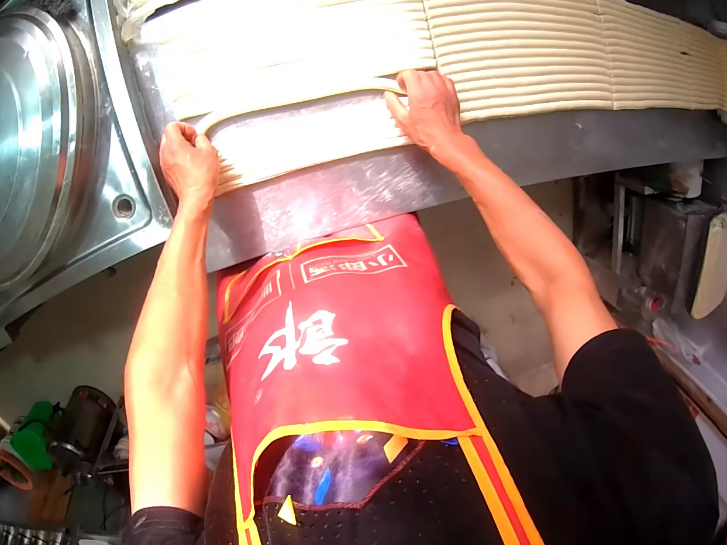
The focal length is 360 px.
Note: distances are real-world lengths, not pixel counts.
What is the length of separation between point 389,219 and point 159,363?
0.42 meters

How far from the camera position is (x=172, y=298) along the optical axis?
1.115ft

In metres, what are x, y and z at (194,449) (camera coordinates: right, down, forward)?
(-0.152, 0.155, 0.266)

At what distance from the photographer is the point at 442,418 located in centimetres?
21.3

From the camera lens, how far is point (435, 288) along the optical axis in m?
0.40

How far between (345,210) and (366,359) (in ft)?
1.23

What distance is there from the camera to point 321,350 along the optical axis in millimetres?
258

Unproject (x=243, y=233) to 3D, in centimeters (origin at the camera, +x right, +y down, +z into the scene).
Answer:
(-20.1, -6.8, 57.9)

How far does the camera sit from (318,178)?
560 millimetres

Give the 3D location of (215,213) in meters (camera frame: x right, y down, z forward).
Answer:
(-0.244, -0.102, 0.554)

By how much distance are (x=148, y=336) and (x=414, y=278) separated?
294 mm

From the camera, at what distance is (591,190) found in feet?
5.11

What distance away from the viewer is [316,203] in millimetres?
574

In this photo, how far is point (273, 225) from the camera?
57.9 centimetres

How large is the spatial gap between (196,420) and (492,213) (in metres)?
0.41

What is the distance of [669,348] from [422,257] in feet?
5.66

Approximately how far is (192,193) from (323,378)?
0.32m

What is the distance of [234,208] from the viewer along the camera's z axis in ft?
1.84
